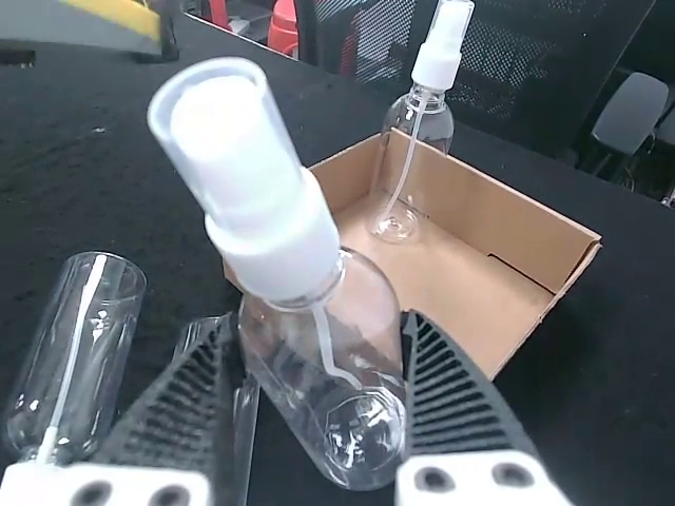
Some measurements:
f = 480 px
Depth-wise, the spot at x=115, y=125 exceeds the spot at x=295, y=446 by 16 cm.
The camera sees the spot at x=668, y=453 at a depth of 24 cm.
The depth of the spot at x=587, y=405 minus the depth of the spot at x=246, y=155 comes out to 18 cm.
